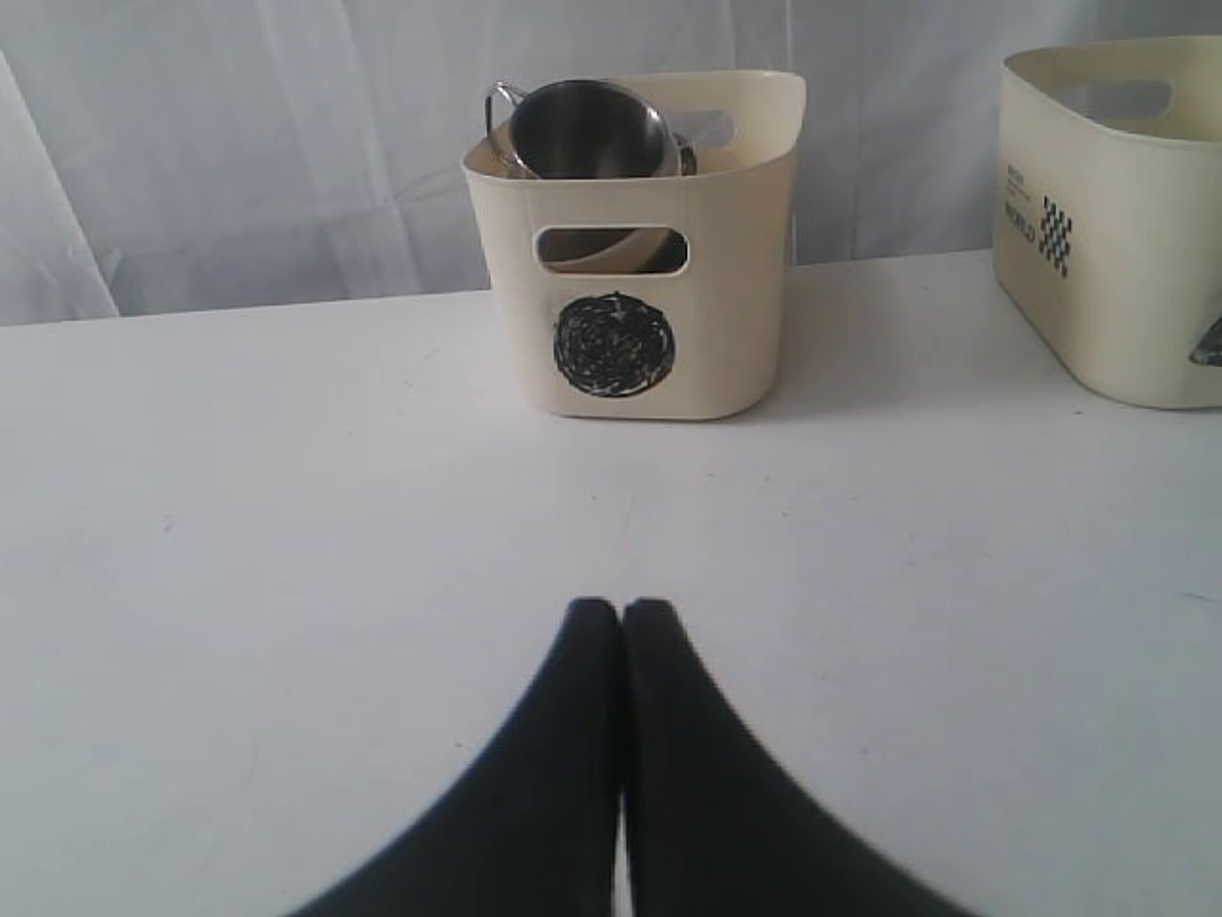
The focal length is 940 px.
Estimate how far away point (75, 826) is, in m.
0.325
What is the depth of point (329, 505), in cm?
48.9
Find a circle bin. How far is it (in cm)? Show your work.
Pixel: (676, 344)
Edge pixels: (484, 245), (783, 245)
Size in pixels = 783 − 484 = 299 px
Physical size ≈ 15.5 cm
Depth = focal length × physical size / size in pixels = 940 × 15.5 / 299 = 48.7 cm
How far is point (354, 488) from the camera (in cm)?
50.2
